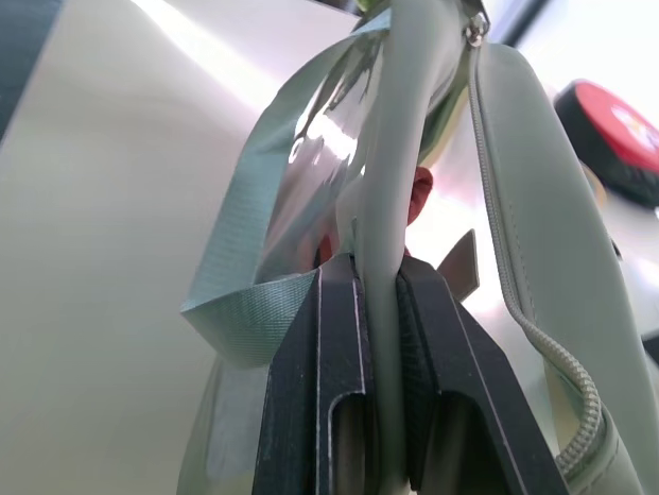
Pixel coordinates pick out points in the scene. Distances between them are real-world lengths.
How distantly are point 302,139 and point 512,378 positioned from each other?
0.138 meters

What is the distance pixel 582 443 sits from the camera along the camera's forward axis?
69 mm

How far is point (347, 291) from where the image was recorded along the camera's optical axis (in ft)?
0.236

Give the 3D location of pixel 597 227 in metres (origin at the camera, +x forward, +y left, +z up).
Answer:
(0.121, -0.078, 0.006)

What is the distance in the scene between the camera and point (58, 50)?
0.346m

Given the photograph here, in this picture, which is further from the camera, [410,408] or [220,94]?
[220,94]

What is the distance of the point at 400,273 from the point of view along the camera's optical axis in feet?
0.257

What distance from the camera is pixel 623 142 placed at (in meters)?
0.589

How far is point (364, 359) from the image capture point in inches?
2.37

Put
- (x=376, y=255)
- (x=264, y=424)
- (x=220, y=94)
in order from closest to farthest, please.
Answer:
1. (x=264, y=424)
2. (x=376, y=255)
3. (x=220, y=94)

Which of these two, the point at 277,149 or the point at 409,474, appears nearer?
the point at 409,474

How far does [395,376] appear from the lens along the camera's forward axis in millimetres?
69

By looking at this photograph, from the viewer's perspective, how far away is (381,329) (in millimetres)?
73

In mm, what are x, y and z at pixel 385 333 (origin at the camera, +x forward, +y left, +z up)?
(72, -10, -15)

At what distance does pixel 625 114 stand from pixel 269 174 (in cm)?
72.6

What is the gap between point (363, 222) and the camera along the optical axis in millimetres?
85

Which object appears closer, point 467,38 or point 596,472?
point 596,472

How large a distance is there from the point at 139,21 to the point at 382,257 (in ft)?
1.493

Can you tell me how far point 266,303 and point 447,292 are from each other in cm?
5.2

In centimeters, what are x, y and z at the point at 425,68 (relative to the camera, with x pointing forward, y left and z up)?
(10.5, -2.4, 4.5)

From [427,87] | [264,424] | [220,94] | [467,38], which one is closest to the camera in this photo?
[264,424]

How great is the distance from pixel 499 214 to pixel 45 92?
1.127ft

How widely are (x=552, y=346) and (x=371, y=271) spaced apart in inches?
1.59
